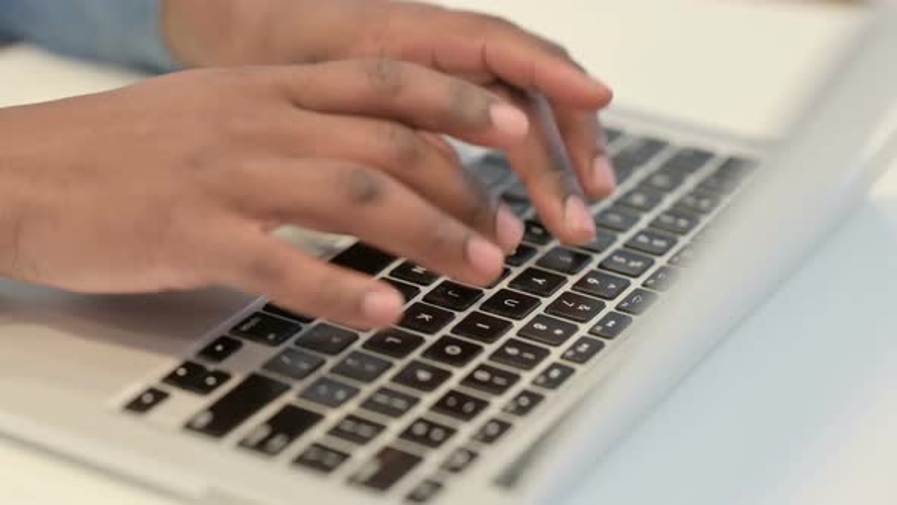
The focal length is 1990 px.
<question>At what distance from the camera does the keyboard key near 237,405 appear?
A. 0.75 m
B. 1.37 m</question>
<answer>A.</answer>
